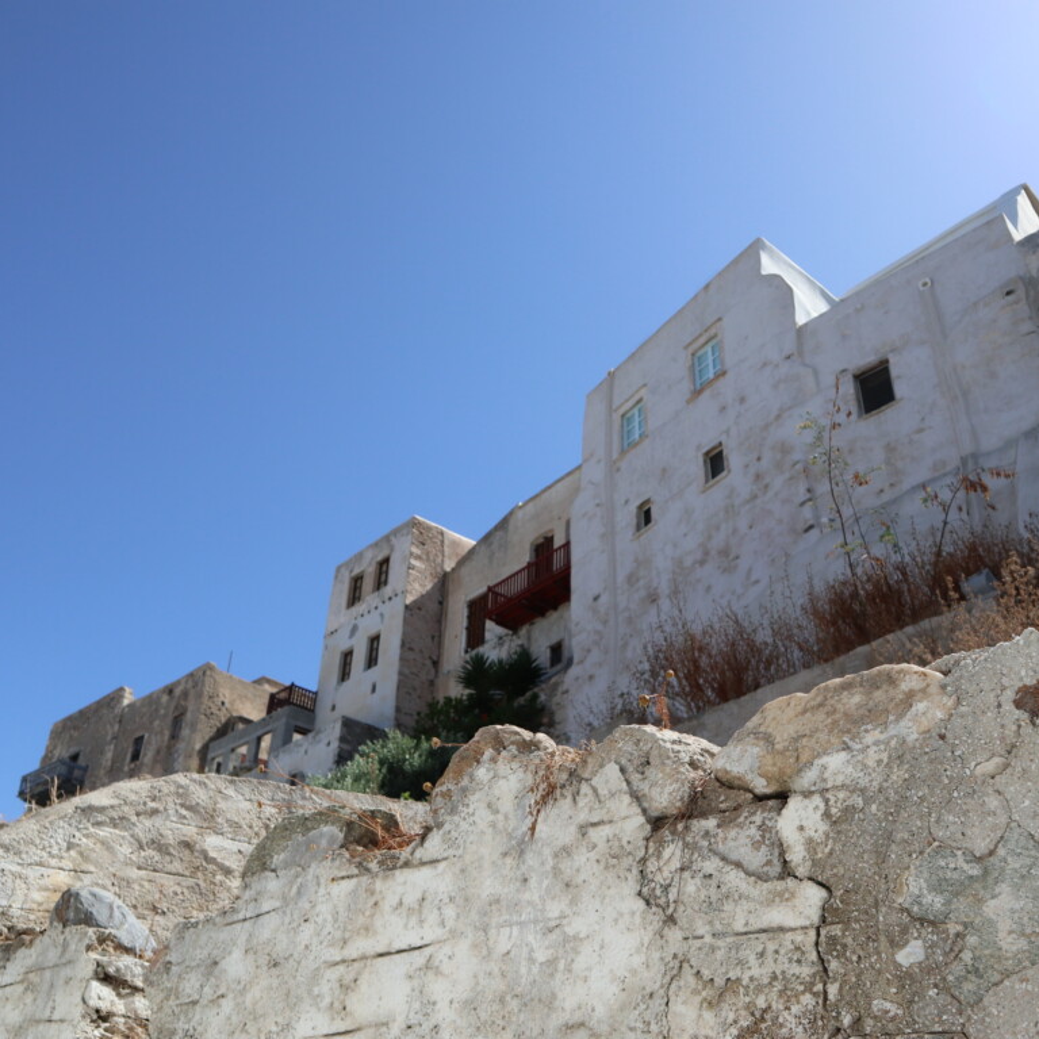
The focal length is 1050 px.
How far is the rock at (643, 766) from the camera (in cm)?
266.4
